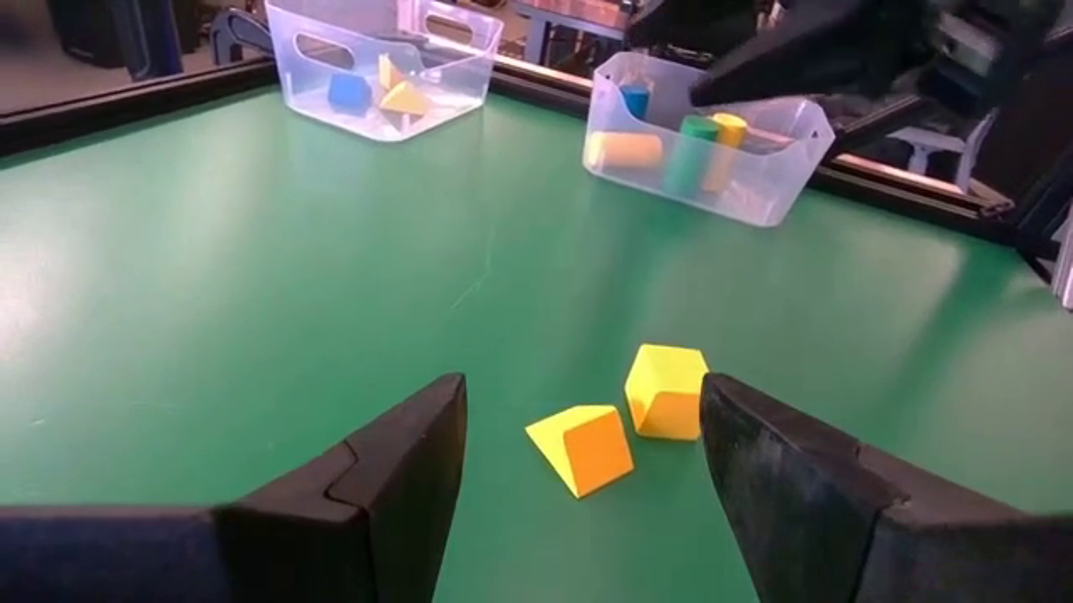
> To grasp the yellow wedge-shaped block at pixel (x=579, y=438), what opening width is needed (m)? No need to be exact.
The yellow wedge-shaped block at pixel (x=579, y=438): about 0.03 metres.
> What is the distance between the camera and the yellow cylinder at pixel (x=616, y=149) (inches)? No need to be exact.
Depth: 18 inches.
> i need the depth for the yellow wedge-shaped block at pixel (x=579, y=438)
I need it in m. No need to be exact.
Looks like 0.22 metres.
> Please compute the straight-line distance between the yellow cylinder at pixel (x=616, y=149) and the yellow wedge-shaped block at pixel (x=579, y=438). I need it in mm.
Around 312 millimetres, point to point.
